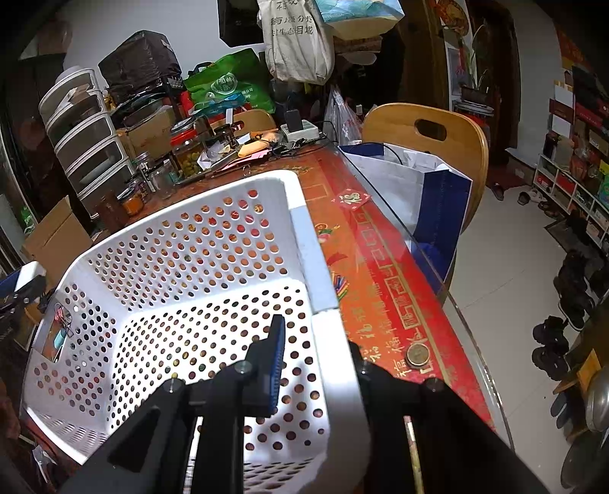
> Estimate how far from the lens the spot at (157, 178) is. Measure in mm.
546 millimetres
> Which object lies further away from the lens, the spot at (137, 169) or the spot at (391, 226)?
the spot at (137, 169)
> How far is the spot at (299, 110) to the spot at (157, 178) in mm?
787 millimetres
